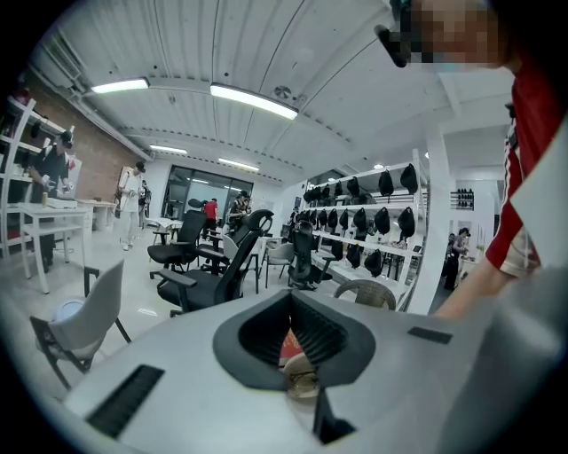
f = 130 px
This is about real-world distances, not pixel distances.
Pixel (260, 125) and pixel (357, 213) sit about 2.43 metres from each other.
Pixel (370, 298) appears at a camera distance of 1.04 metres.
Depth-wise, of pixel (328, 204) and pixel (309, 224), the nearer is pixel (309, 224).
